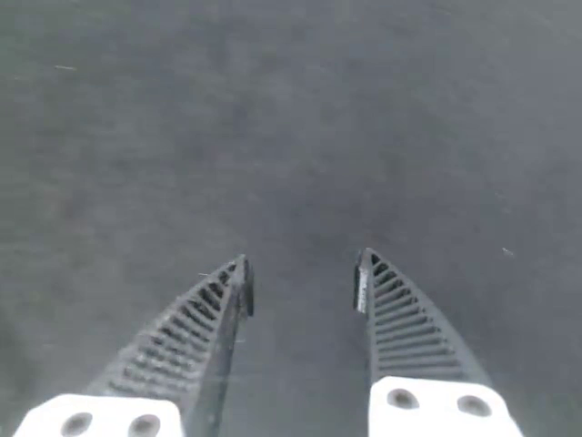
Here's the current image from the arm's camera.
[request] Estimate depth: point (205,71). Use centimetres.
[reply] Around 20 cm.
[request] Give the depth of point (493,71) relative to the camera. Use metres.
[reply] The depth is 0.22 m.
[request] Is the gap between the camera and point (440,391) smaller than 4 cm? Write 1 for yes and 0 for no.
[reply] 0
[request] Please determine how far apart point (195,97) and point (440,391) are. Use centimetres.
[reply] It comes to 17 cm.
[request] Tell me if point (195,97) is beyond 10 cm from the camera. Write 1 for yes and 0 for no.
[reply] 1
